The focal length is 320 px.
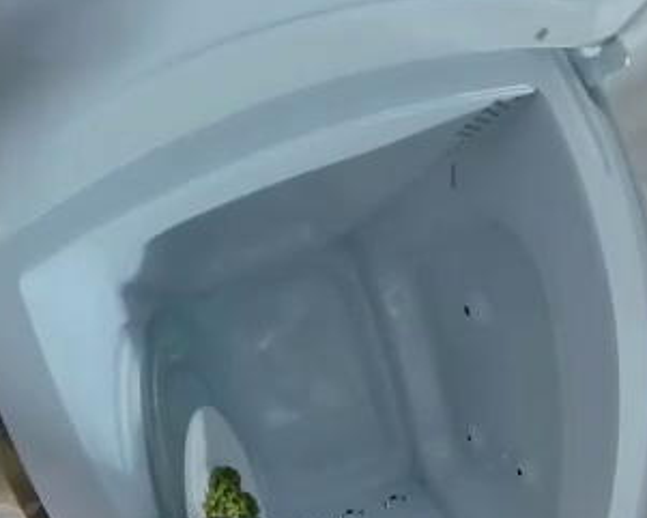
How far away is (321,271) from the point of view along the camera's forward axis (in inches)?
12.64

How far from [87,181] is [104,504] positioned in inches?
3.70

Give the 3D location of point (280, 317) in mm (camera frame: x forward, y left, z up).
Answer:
(306, 39, -53)

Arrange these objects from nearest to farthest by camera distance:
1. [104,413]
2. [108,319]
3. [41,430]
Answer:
[41,430] → [104,413] → [108,319]

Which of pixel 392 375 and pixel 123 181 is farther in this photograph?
pixel 392 375

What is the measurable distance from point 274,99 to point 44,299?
0.08 meters

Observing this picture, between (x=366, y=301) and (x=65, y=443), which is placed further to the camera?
(x=366, y=301)

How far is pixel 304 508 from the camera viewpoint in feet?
0.90

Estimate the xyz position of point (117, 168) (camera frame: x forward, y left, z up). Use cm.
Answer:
(7.0, 4.7, 2.5)

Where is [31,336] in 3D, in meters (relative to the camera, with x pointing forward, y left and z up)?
(0.063, 0.078, -0.016)

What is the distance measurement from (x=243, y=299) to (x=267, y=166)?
217 millimetres

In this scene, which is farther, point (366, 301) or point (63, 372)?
point (366, 301)

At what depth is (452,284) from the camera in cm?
23.8

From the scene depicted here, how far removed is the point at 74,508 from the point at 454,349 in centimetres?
26.1

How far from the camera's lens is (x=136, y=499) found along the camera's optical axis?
0.07 metres

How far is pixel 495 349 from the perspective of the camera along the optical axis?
212mm

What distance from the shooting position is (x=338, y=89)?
0.287 feet

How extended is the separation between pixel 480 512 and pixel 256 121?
0.31 metres

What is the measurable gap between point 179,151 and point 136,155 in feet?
0.04

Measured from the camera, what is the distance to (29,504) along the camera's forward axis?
0.06 m

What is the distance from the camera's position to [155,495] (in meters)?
0.09

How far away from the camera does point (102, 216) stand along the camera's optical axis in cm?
7.6

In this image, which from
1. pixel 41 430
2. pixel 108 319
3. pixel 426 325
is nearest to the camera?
pixel 41 430
